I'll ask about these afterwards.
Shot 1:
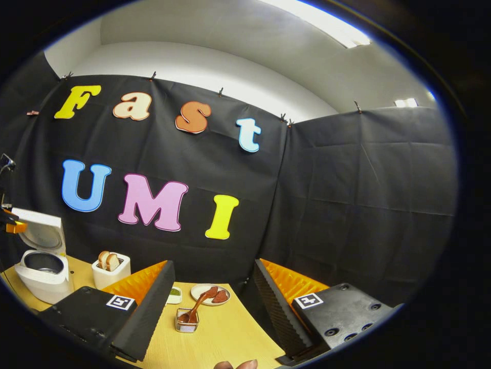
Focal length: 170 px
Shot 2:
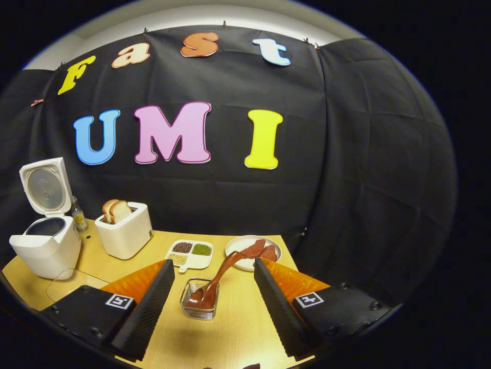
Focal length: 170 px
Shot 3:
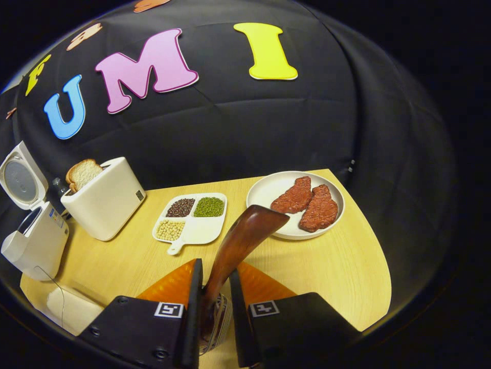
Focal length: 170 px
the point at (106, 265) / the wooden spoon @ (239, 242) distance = 13.4 inches.
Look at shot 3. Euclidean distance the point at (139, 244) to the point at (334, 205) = 15.8 inches.
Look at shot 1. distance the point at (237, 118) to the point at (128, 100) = 29.4 inches.
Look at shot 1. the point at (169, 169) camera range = 31.4 inches.
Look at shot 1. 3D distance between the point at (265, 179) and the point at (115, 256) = 39.1 inches.
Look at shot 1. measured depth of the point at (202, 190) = 34.8 inches.
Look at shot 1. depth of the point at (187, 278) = 31.9 inches.
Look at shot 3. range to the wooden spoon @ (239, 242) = 4.0 inches.
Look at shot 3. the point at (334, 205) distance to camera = 10.7 inches.
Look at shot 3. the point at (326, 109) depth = 18.0 inches.
